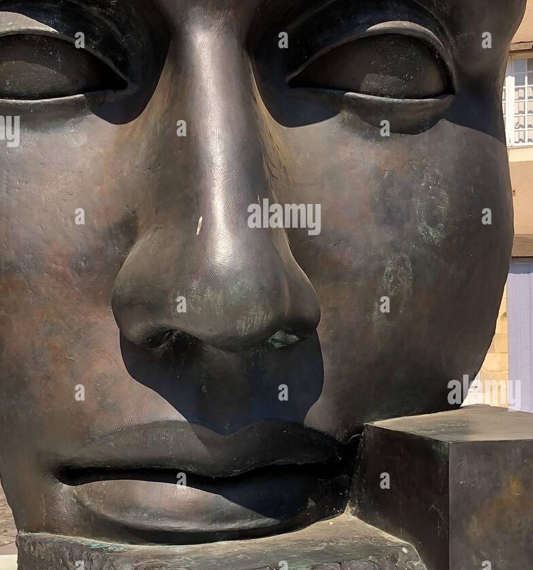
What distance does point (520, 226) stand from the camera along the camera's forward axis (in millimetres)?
13138

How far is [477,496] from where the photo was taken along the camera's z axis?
191 cm

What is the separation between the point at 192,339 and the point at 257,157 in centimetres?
40

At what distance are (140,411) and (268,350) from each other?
0.30 metres

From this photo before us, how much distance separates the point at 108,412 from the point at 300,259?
20.9 inches

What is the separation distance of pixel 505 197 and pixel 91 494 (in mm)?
1255

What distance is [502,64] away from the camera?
2510mm

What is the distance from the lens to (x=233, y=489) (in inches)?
83.0

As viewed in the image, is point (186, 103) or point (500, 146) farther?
point (500, 146)

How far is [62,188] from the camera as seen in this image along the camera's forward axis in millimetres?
2195

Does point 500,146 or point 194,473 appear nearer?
point 194,473

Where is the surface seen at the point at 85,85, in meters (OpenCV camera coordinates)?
(-0.41, -0.46, 2.22)

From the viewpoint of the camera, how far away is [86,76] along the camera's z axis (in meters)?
2.21

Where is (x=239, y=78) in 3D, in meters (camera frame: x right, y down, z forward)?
(-0.06, -0.44, 2.07)

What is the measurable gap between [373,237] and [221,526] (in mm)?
717

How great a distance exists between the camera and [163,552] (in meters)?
2.07

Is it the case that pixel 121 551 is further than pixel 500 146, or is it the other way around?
pixel 500 146

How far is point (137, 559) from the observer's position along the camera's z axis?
80.6 inches

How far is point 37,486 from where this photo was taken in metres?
2.27

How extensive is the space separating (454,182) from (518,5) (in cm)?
50

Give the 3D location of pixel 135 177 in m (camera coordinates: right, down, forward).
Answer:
(-0.29, -0.24, 2.14)
